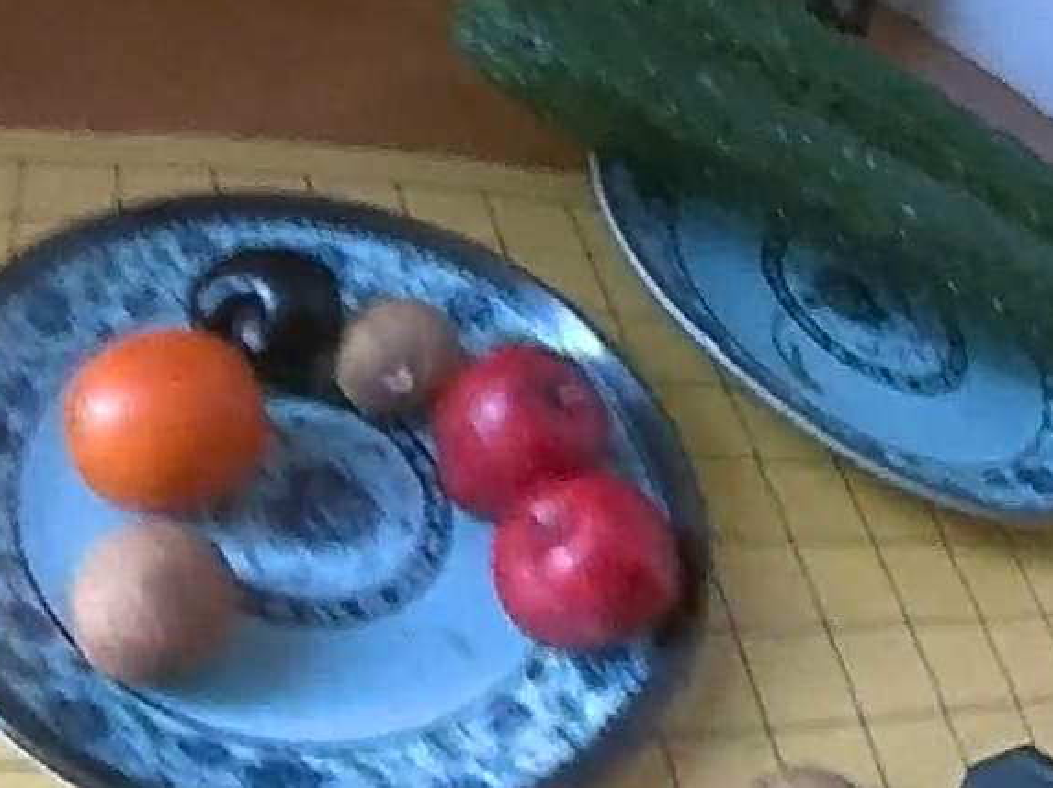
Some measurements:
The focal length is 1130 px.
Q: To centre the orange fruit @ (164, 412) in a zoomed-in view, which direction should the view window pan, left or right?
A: left
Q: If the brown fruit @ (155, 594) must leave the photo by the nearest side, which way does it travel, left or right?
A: left
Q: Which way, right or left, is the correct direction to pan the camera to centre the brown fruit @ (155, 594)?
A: left
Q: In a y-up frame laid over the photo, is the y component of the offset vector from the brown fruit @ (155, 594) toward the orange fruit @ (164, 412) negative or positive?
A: positive
